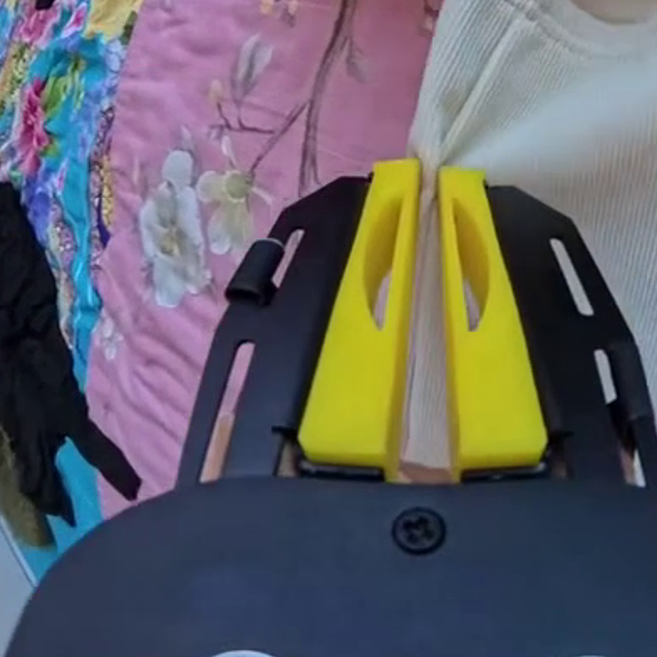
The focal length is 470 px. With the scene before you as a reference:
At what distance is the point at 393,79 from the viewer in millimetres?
286

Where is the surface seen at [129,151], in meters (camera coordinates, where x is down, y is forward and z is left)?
(-0.191, 0.525, 0.245)

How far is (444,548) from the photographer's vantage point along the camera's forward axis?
0.056 m

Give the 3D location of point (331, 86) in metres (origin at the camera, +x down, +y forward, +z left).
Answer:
(-0.177, 0.322, 0.003)

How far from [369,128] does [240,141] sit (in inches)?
5.52

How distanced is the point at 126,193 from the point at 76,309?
0.896 ft

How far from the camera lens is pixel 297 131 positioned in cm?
35.0

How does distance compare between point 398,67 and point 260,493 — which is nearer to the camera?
point 260,493

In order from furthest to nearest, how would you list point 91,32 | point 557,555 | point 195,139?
point 91,32 → point 195,139 → point 557,555

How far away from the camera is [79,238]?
681mm

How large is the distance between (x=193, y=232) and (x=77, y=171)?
1.177 feet

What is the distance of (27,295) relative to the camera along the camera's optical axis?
2.745 feet

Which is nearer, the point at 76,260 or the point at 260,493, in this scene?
the point at 260,493

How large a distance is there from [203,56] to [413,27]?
24.7 cm

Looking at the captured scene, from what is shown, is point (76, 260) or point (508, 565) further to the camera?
point (76, 260)

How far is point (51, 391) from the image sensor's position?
0.812m

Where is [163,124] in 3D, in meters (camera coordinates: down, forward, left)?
(-0.204, 0.472, 0.187)

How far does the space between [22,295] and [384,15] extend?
0.857m

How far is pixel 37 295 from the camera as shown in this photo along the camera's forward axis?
0.828m

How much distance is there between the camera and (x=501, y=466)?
69 millimetres

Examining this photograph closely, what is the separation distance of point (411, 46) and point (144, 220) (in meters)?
0.361

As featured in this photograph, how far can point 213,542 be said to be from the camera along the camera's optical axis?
61mm

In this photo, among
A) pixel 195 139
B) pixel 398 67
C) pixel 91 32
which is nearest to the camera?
pixel 398 67
